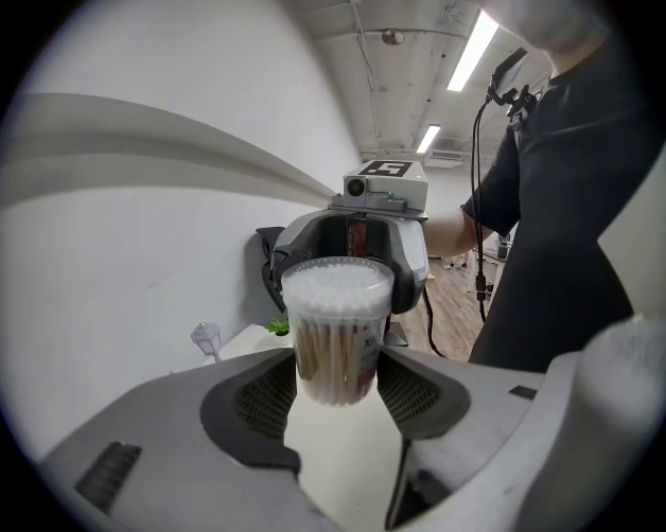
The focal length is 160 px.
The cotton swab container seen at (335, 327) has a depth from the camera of 7.4cm.
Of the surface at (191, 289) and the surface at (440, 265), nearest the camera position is the surface at (191, 289).
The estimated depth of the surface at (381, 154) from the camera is 353.9cm.
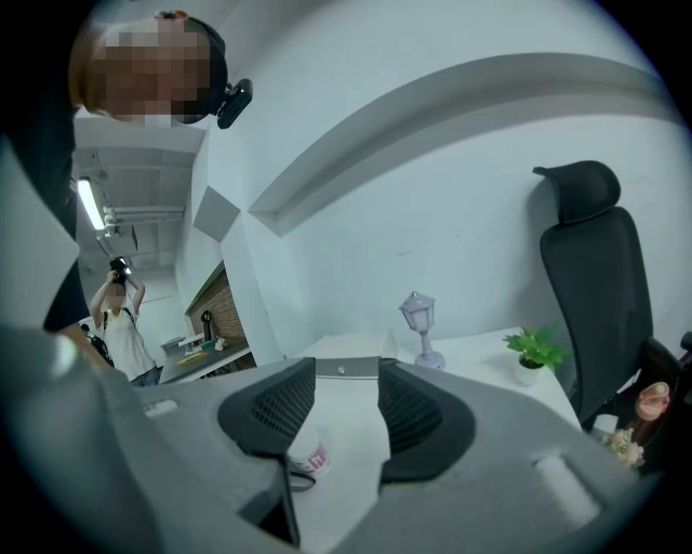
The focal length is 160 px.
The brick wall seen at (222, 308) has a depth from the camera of 163.2cm.
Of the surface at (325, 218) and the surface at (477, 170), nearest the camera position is the surface at (477, 170).
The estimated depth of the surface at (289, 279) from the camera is 81.5cm.
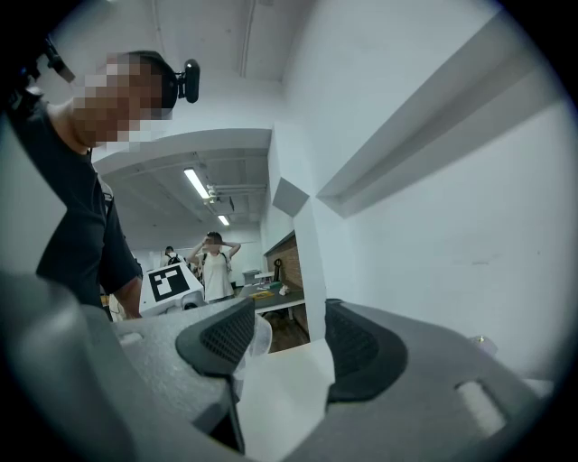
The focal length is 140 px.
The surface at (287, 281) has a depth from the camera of 225.6cm.
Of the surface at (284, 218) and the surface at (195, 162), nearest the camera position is the surface at (284, 218).
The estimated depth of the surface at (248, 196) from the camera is 404.4cm.
